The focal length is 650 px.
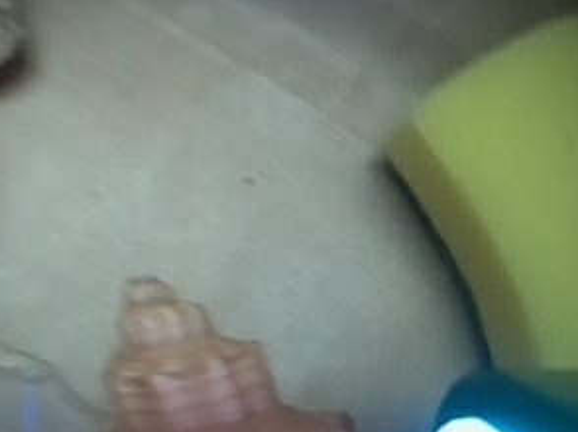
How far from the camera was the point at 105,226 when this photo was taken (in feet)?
0.337

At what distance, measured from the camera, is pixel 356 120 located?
0.111 m

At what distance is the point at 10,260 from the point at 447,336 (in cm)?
7.0

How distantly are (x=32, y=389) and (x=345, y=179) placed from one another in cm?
6.0

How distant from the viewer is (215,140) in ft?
0.353

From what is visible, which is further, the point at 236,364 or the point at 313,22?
the point at 313,22

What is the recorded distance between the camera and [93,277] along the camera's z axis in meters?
0.101

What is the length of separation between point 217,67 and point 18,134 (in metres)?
0.035

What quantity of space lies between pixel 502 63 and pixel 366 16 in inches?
1.10

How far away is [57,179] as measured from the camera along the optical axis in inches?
4.04

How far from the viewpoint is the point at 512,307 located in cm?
9.0

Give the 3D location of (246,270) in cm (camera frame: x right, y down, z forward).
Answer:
(-0.6, 0.9, 10.5)

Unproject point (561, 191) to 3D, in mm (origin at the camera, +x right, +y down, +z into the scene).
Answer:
(34, -3, 88)

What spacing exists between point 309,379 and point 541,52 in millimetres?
56

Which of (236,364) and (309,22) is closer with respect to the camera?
(236,364)

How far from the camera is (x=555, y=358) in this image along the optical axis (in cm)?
8.7

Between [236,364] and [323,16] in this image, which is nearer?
[236,364]

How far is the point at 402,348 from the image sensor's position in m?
0.106

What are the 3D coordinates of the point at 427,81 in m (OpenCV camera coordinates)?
(0.022, -0.022, 0.111)

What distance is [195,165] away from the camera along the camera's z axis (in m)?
0.106

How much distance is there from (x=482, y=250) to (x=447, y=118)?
0.018 meters
